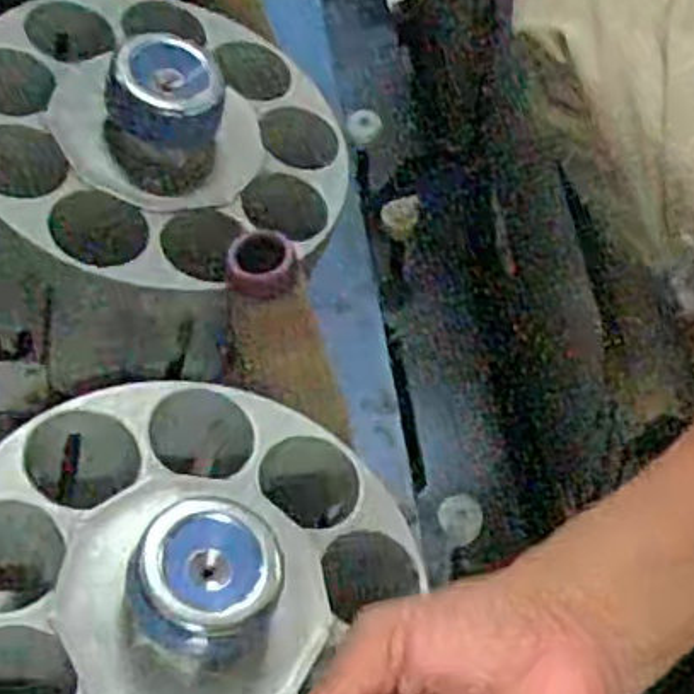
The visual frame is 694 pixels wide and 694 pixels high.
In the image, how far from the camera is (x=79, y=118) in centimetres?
64.3

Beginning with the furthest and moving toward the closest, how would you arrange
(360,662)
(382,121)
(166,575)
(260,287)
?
(382,121) → (260,287) → (166,575) → (360,662)

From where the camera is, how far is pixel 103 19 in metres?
0.69

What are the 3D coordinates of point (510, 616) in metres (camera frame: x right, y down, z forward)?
(0.053, 0.088, 0.328)

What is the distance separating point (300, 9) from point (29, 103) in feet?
3.29

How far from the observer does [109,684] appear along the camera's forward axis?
47.6 cm

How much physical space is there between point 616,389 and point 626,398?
1.2 cm

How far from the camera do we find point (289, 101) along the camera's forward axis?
2.357 ft

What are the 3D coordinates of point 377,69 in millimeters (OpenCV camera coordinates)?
(41, -366, 1380)

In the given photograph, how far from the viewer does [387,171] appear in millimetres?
1382

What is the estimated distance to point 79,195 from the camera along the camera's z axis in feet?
2.02

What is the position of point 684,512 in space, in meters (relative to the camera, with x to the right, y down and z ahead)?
(0.113, 0.055, 0.336)

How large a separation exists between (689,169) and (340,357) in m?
0.47

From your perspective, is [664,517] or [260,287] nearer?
[664,517]

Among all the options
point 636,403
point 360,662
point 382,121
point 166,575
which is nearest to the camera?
point 360,662

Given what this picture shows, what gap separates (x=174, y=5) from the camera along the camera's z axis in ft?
2.37

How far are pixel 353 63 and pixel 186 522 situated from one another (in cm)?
104.8

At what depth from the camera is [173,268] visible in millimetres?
609

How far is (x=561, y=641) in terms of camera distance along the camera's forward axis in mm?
326

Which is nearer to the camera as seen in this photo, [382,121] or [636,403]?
[636,403]

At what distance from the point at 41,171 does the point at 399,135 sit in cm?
84.6

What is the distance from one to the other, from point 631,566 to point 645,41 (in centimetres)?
56.7

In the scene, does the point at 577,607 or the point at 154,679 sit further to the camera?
the point at 154,679
